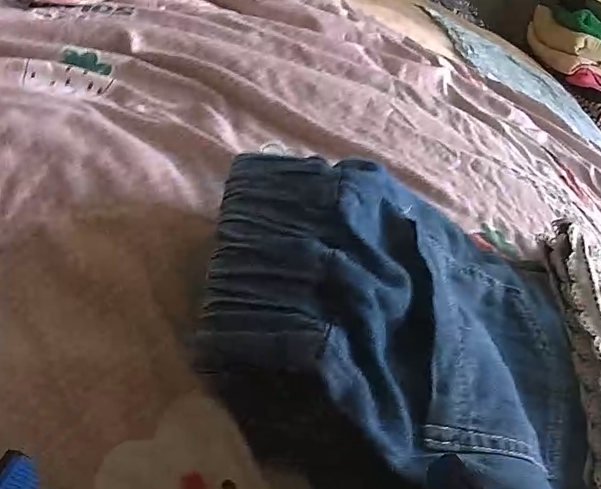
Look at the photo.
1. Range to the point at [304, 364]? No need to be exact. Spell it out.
twelve centimetres
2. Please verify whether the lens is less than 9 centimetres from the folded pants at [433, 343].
no
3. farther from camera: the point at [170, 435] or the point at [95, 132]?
the point at [95, 132]
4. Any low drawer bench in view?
no
